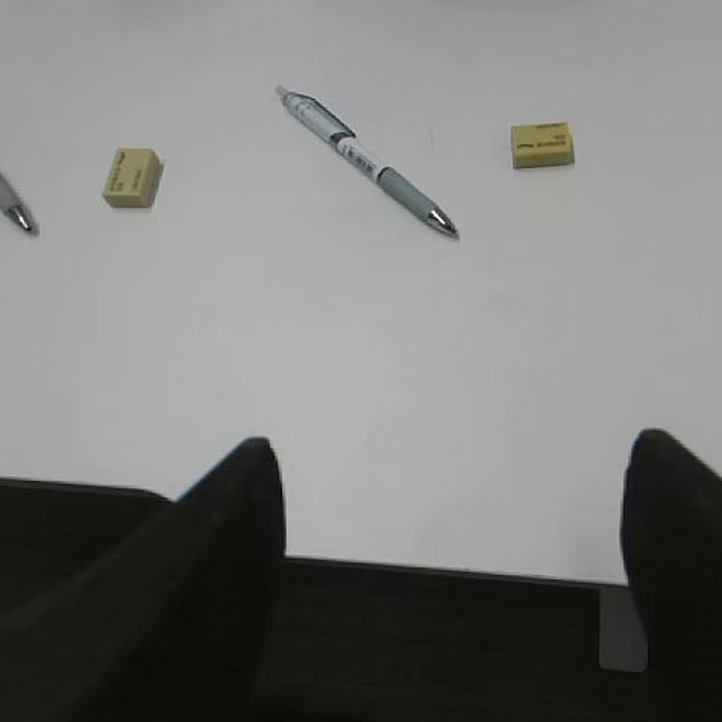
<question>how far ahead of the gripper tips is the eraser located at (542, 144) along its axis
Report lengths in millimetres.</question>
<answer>Something like 311 mm.</answer>
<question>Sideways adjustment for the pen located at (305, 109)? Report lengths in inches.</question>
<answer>3.1 in to the left.</answer>
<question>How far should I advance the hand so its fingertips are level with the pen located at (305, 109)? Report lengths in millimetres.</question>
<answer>I'd say 346 mm.</answer>
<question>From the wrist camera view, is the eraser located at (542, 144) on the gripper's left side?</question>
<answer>no</answer>
